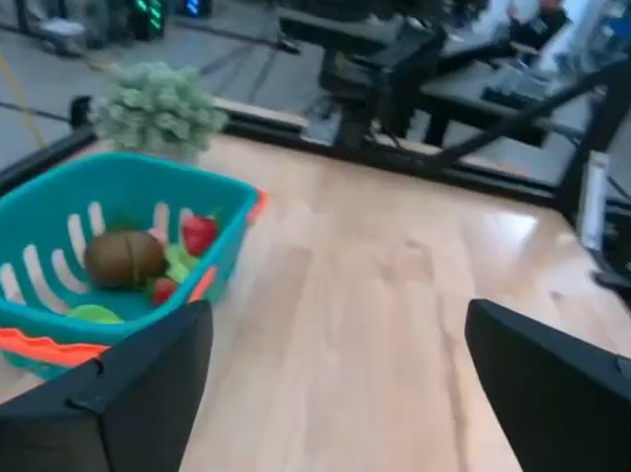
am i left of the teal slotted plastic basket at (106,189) nope
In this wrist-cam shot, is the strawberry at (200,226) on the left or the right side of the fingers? left
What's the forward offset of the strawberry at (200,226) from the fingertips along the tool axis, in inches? approximately 10.6 inches
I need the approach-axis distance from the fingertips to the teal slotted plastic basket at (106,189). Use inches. approximately 12.1 inches
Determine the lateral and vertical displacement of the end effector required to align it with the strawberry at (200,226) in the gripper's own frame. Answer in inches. left: 3.9 inches / down: 2.3 inches
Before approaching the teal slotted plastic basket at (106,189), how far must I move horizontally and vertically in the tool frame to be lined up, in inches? left: 7.7 inches / down: 1.4 inches
